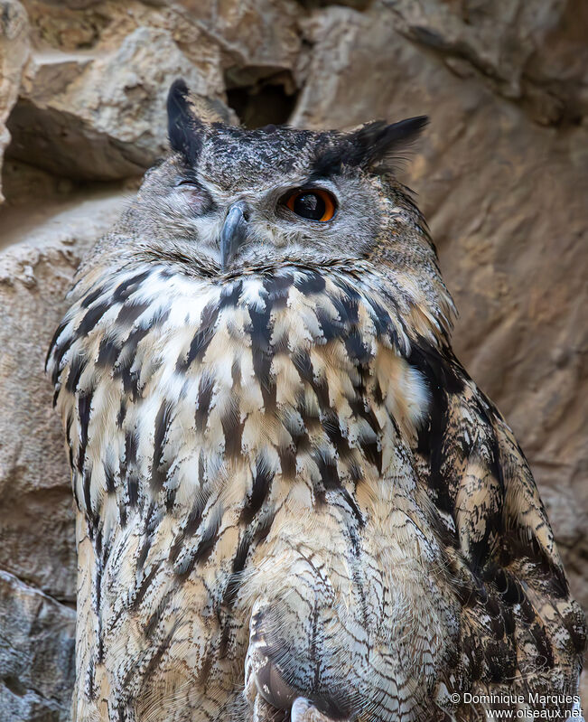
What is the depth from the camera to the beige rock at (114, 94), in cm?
563.0
